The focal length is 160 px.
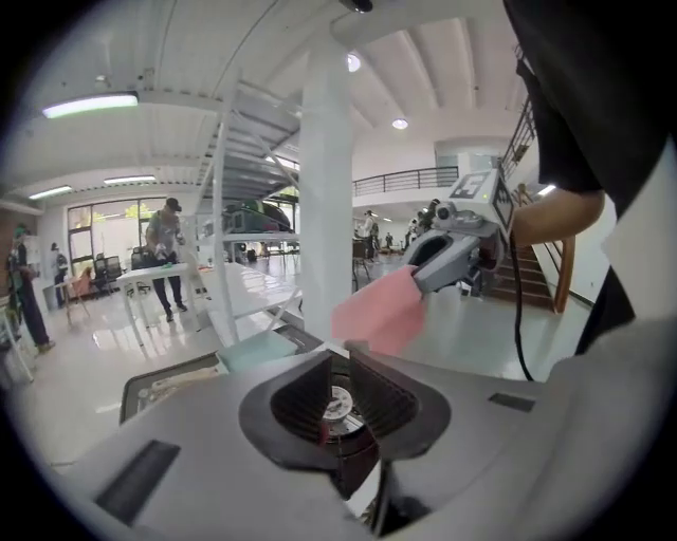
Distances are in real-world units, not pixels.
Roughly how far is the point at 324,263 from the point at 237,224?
2.056 ft

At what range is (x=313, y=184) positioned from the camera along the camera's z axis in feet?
2.557

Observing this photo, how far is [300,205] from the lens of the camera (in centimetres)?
85.4

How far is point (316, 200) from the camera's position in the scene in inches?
30.92

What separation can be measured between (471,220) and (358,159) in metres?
7.623

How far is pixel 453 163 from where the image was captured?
425.2 centimetres

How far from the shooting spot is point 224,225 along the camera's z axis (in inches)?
40.18

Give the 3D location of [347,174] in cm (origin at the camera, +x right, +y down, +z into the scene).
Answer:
(4.8, -57.1, 84.9)

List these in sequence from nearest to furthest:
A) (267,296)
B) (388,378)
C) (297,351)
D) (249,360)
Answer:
(388,378) → (249,360) → (297,351) → (267,296)

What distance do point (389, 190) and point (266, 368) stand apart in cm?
688.0

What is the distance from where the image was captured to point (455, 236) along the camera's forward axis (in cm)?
17.1

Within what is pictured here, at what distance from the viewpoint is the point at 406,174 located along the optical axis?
17.259ft

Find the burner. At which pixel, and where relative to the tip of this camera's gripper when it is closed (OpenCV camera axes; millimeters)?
(339, 404), offset (-8, 172, 113)

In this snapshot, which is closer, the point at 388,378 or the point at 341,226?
the point at 388,378

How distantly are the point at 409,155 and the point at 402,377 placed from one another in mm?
7104

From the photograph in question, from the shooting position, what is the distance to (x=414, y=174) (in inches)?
201.62

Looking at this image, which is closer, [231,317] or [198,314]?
[231,317]

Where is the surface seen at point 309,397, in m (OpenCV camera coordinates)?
(-0.017, 0.070, 0.073)
